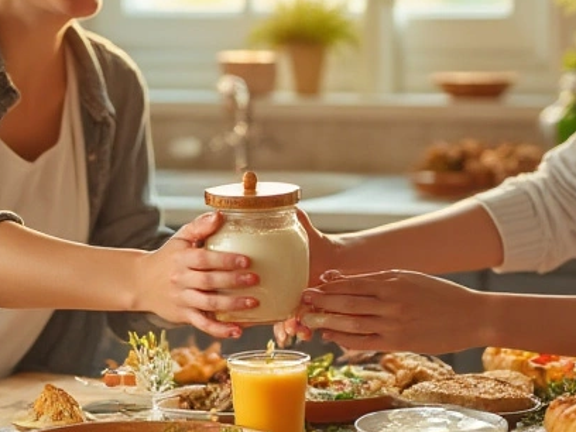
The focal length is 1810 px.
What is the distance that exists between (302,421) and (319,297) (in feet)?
0.47

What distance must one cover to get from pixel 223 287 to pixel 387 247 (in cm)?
73

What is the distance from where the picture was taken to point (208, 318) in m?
1.95

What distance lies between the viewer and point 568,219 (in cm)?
274

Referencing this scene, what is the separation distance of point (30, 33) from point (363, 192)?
61.3 inches

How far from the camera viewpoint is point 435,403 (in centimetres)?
219

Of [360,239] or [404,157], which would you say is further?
[404,157]

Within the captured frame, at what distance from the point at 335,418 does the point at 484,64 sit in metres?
2.48

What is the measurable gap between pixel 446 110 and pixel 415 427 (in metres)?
2.40

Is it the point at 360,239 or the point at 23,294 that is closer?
the point at 23,294

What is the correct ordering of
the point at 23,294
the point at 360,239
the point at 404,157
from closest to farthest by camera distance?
the point at 23,294 < the point at 360,239 < the point at 404,157

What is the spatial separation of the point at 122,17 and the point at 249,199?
294 centimetres

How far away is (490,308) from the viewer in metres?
2.13

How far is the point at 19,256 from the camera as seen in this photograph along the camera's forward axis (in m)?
2.05

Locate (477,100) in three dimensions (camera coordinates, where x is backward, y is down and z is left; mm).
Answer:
(-4286, -273, -450)

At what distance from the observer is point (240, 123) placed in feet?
14.4

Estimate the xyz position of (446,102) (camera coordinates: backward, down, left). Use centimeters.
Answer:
(-431, -27, -38)

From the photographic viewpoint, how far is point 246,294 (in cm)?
191

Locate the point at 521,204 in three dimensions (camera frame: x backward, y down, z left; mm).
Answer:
(-2727, -18, -352)

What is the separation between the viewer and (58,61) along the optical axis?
270cm

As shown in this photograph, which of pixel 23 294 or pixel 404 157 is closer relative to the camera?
pixel 23 294

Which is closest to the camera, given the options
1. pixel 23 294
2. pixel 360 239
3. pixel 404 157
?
pixel 23 294

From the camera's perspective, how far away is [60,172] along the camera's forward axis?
8.64 feet
